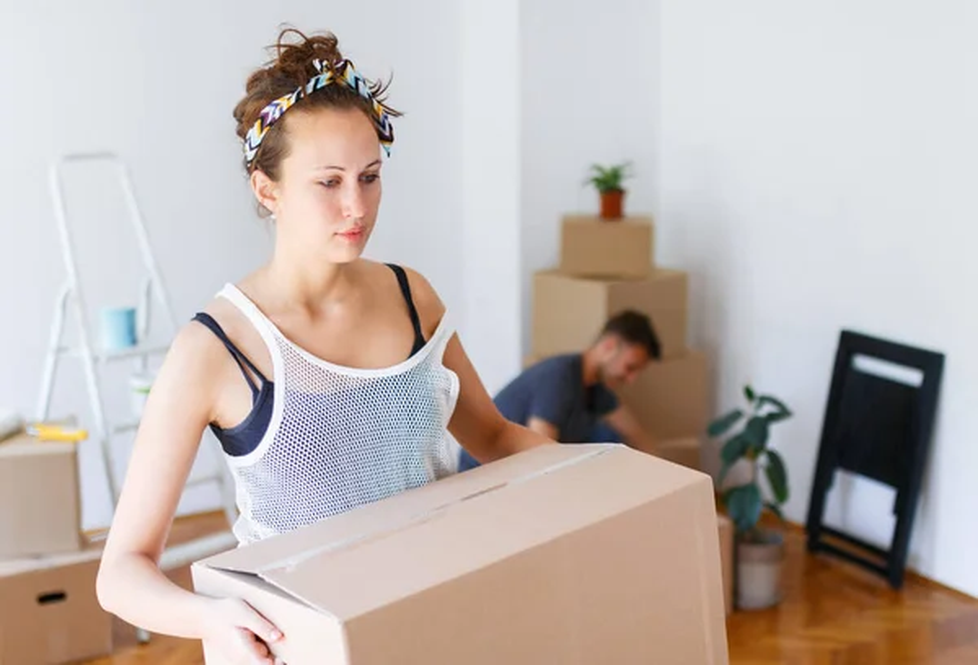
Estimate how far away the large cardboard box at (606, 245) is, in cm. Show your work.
Edges: (560, 245), (653, 246)
Physical span ≈ 29.7 cm
Apparent span = sqrt((653 - 560)^2 + (246 - 245)^2) = 93 px
Focal length ≈ 1250 px
Distance from the camera = focal length * physical span / apparent span = 1250 * 29.7 / 93 = 399.2 cm
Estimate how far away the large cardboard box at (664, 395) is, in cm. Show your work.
Edges: (618, 394), (709, 394)
Physical span ≈ 30.3 cm
Apparent span = 709 - 618 = 91 px
Distance from the camera = focal length * physical span / apparent span = 1250 * 30.3 / 91 = 416.2 cm
